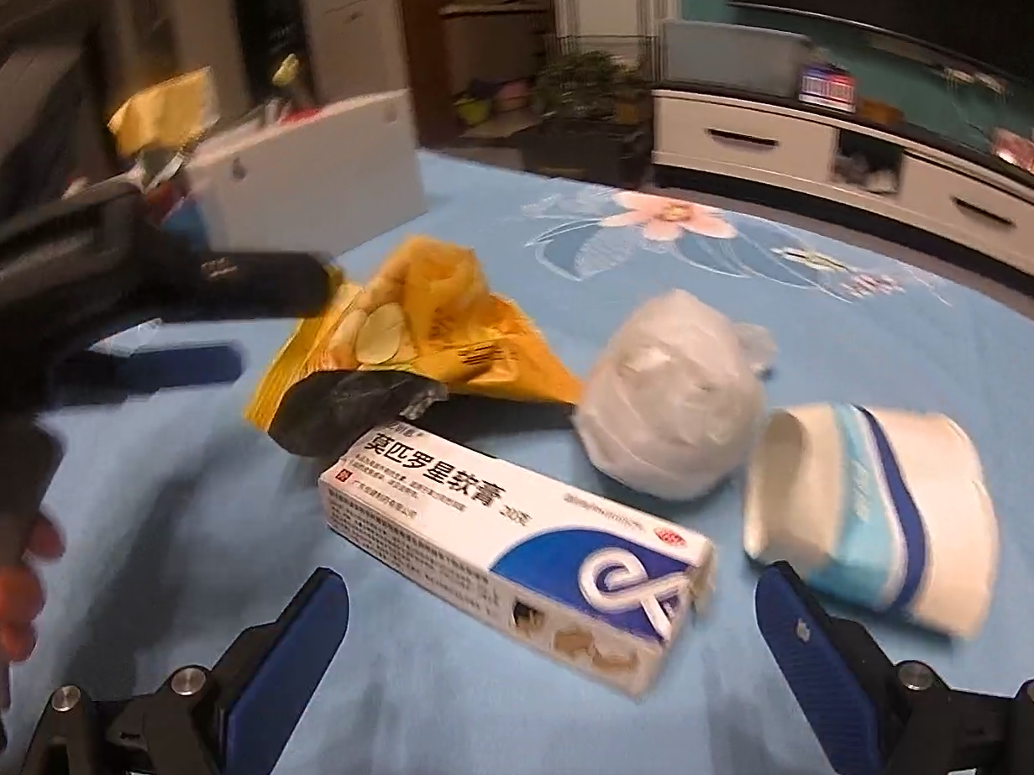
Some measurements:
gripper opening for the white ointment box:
51 millimeters.
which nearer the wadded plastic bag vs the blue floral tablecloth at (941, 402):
The wadded plastic bag.
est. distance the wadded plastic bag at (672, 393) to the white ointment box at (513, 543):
66 millimeters.
